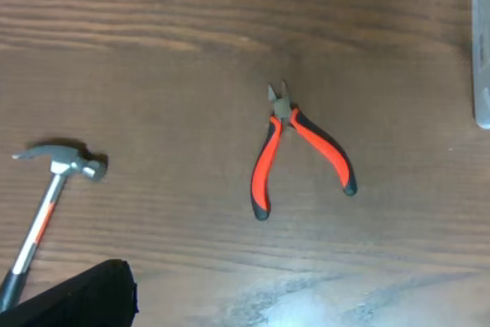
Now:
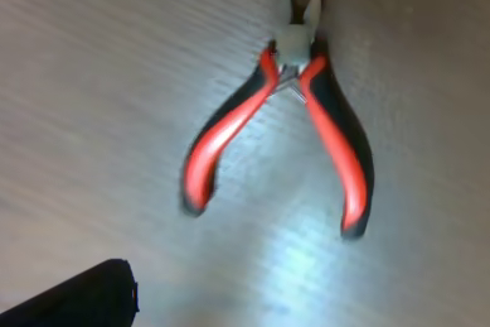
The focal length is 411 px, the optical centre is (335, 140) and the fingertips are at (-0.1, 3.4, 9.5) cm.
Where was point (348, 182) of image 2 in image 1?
[335, 163]
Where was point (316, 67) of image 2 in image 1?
[296, 112]
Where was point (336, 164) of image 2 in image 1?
[325, 156]
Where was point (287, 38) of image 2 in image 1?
[277, 106]
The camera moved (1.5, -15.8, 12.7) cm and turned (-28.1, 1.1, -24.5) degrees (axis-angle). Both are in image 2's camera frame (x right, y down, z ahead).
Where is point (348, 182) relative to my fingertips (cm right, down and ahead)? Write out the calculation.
In image 1: (335, 163)
Lens distortion: small
With the camera's turn undone = (335, 163) rotated by (28.1, -1.1, 24.5) degrees = (362, -48)
Shift in y = -48 - 182 = -230 px
Pixels from centre = -48 - 140 = -188 px
Depth = (focal length * move down - pixels from centre * move ahead) / shift = (411 * (-15.8) - (-188) * 12.7) / (-230) = (-6493.8 - (-2387.6)) / (-230) = -4106.2 / (-230) = 17.9 cm
Right of the camera = (x - centre x) * depth / focal length = (348 - 335) * 17.9 / 411 = 0.6 cm
Down from the camera = (y - centre y) * depth / focal length = (182 - 140) * 17.9 / 411 = 1.8 cm
From the fingertips = (right, down, depth) - fingertips = (0.6, 1.8, 17.9) - (-0.1, 3.4, 9.5) = (0.7, -1.6, 8.4) cm
Is that point where the fingertips would close? no
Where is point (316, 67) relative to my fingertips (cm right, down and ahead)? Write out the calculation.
In image 1: (296, 112)
Lens distortion: small
With the camera's turn undone = (296, 112) rotated by (28.1, -1.1, 24.5) degrees = (347, -130)
Shift in y = -130 - 67 = -197 px
Pixels from centre = -130 - 140 = -270 px
Depth = (focal length * move down - pixels from centre * move ahead) / shift = (411 * (-15.8) - (-270) * 12.7) / (-197) = (-6493.8 - (-3429)) / (-197) = -3064.8 / (-197) = 15.6 cm
Right of the camera = (x - centre x) * depth / focal length = (316 - 335) * 15.6 / 411 = -0.7 cm
Down from the camera = (y - centre y) * depth / focal length = (67 - 140) * 15.6 / 411 = -2.8 cm
From the fingertips = (right, down, depth) - fingertips = (-0.7, -2.8, 15.6) - (-0.1, 3.4, 9.5) = (-0.6, -6.2, 6.1) cm
Is that point where the fingertips would close? no
